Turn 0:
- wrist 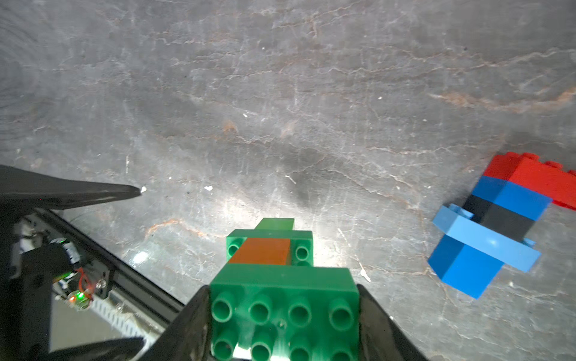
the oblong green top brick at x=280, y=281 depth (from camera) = 9 cm
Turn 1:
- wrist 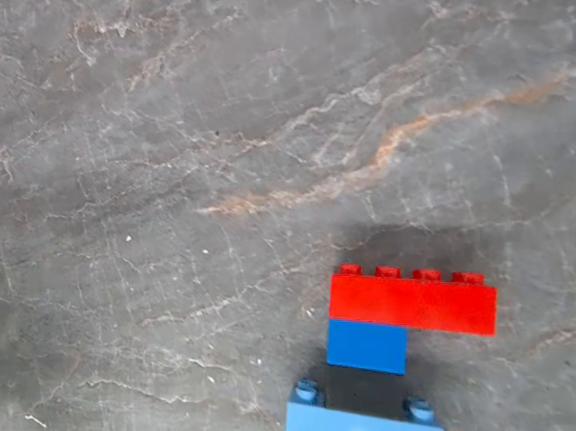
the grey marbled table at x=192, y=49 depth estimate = 31 cm
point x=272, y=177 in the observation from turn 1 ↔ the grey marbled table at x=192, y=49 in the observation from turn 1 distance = 8 cm
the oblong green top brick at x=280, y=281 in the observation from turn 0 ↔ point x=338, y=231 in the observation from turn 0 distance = 16 cm
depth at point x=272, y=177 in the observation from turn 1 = 30 cm
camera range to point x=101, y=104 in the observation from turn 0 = 31 cm
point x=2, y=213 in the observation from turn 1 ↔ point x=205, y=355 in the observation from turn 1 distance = 16 cm
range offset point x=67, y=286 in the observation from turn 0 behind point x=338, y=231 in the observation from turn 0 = 12 cm
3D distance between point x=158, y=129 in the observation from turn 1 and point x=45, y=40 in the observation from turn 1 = 10 cm
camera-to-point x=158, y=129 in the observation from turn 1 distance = 31 cm
